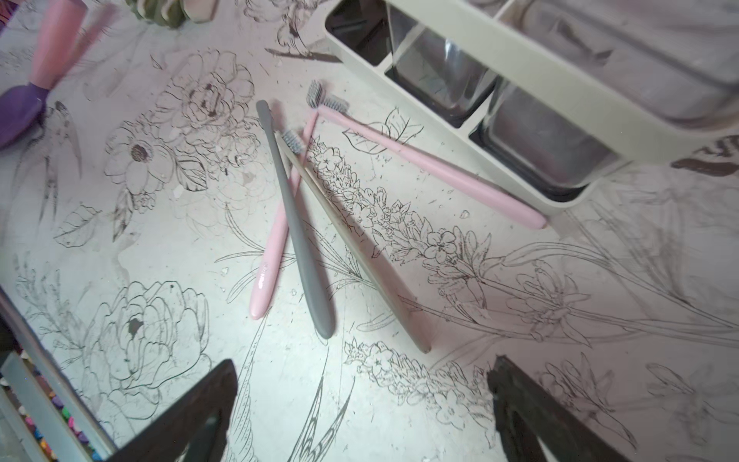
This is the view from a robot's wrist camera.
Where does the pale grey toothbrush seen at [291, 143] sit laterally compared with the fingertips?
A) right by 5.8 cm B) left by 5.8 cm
B) left by 5.8 cm
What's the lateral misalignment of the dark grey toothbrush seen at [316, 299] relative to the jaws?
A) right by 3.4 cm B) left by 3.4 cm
B) left by 3.4 cm
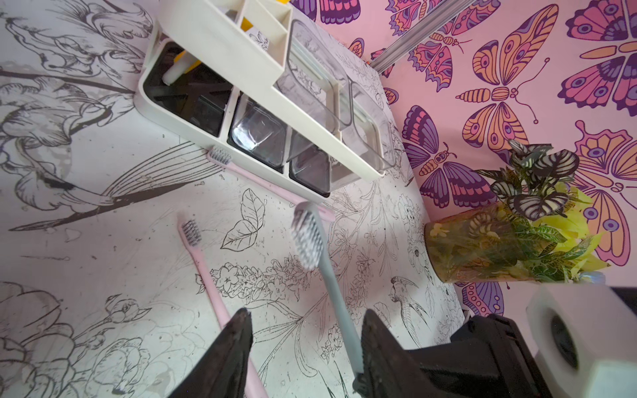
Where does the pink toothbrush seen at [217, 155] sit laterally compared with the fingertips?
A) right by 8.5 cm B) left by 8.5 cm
B) left by 8.5 cm
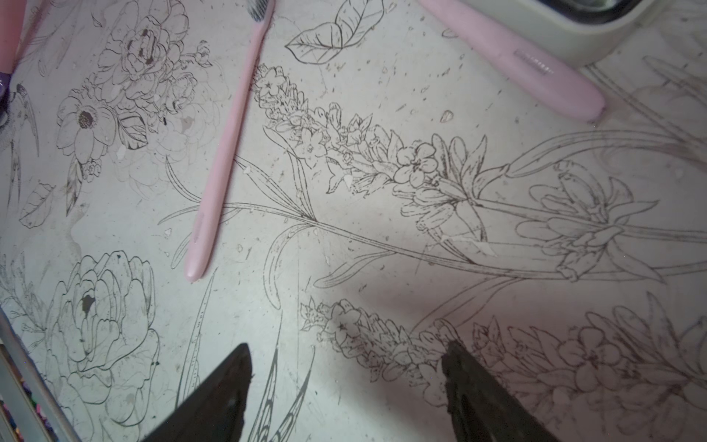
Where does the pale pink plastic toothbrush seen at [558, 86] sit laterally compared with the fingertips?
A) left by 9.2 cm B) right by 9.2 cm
B) right by 9.2 cm
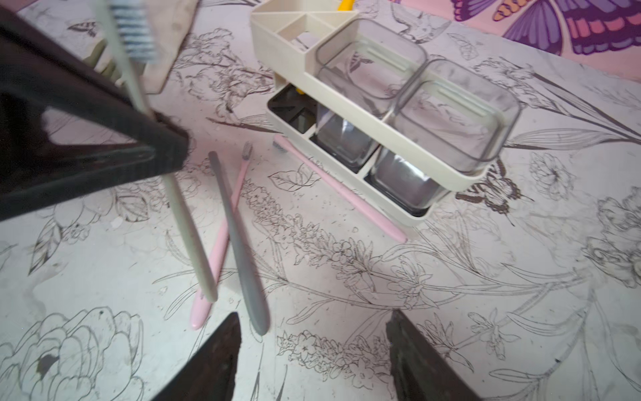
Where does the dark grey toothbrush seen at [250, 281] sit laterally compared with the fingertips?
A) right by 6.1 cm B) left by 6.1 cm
B) left by 6.1 cm
